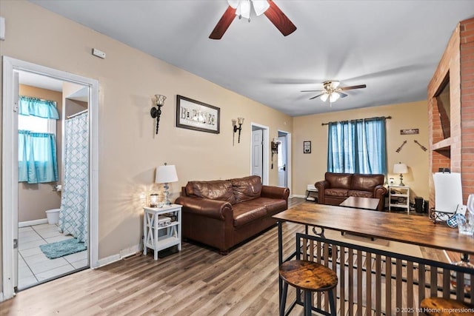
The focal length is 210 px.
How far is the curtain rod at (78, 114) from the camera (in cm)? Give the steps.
Edge pixels: (66, 116), (88, 111)
Actual size ≈ 35.8 cm
Size in the image = √((88 - 66)² + (116 - 111)²) = 23 px
Distance = focal length · actual size / size in the image = 210 · 35.8 / 23 = 326.9 cm
